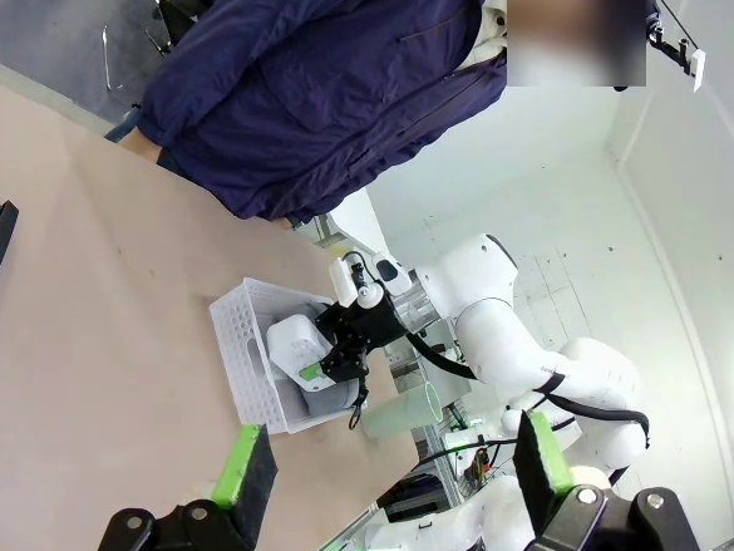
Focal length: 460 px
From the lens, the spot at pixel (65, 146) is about 44.6 centimetres away.
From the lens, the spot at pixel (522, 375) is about 58.2 centimetres away.
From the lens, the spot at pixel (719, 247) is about 202.6 centimetres away.
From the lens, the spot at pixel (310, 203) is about 87.0 centimetres away.
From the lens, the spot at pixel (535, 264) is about 332.9 centimetres away.
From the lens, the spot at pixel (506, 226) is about 346.4 centimetres away.
